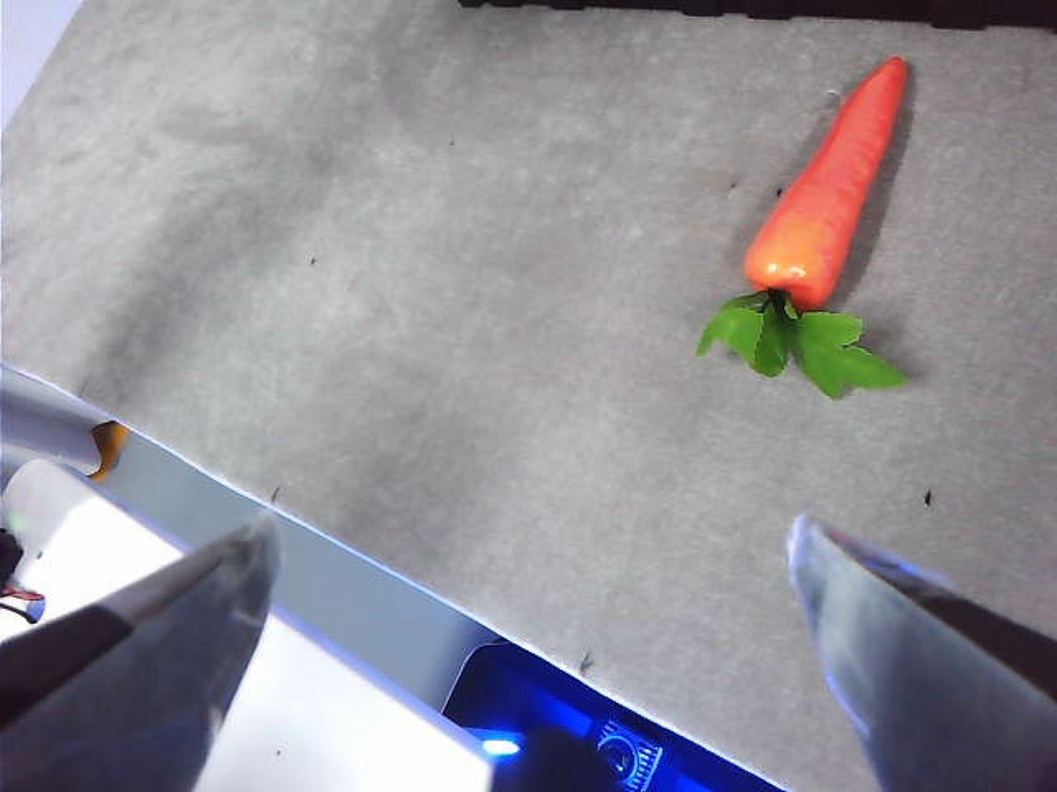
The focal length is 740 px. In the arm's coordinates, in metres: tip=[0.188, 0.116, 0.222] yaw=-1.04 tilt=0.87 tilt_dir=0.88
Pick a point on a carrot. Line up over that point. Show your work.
Carrot: at (824, 185)
Going straight down, the gripper lands at: (729, 655)
Gap right in the picture ~ 0.068 m
Gap up in the picture ~ 0.194 m
Picture right, in the arm's axes = (cos(yaw), sin(yaw)) = (cos(-1.04), sin(-1.04)) = (0.506, -0.862)
Picture up, in the arm's axes = (-sin(yaw), cos(yaw)) = (0.862, 0.506)
Move = gap right * picture right + gap up * picture up = 0.068 * (0.506, -0.862) + 0.194 * (0.862, 0.506) = (0.202, 0.040) m
Goal = tip + move = (0.188, 0.116) + (0.202, 0.040) = (0.390, 0.156) m
Distance to move = sqrt(0.202**2 + 0.040**2) = 0.206 m
Lined up already (within 0.02 m)? 0.206 >= 0.02, so no
